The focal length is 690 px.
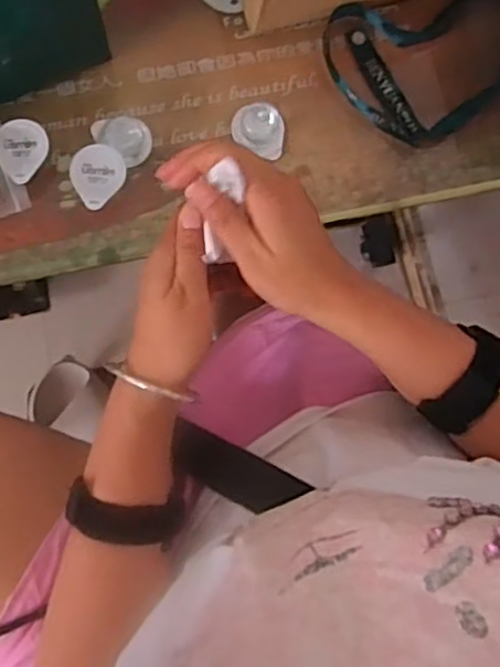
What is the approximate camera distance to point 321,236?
429 mm

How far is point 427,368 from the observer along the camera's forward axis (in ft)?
1.397

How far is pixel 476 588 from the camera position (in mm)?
288

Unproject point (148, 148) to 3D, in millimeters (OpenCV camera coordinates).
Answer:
(-85, -157, 552)

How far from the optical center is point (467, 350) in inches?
16.59

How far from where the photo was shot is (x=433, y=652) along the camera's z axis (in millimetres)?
281

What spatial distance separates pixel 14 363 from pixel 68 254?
68.9 centimetres

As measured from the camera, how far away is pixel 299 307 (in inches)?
16.63

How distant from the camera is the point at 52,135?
1.793 feet

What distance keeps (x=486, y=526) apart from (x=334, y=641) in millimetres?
75

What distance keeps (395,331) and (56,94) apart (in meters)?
0.342

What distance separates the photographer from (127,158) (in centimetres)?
53.4

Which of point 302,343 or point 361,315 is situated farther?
point 302,343

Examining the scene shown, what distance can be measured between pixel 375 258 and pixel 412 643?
3.351ft

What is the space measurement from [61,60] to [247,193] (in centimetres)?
24.4

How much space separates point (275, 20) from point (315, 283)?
0.258 m

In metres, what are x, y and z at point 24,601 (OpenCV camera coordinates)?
(-0.146, 0.166, 0.461)

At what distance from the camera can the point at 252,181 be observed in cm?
39.4

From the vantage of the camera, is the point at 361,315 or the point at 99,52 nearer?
the point at 361,315

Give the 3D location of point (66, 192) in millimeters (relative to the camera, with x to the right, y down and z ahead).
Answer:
(-153, -119, 550)
